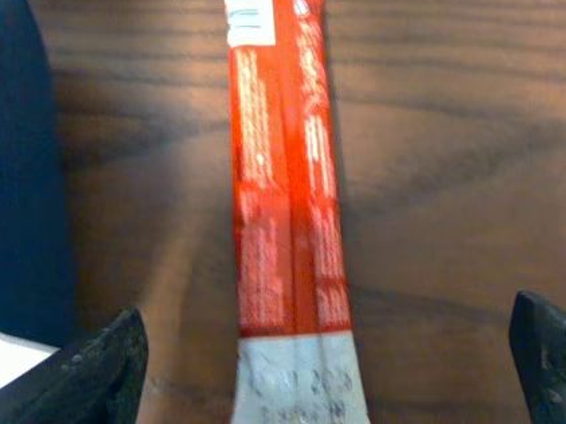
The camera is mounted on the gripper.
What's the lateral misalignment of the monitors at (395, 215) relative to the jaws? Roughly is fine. I'd need a view that shows the monitors, and this one doesn't.
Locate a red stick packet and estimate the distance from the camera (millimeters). (281, 170), 121 mm
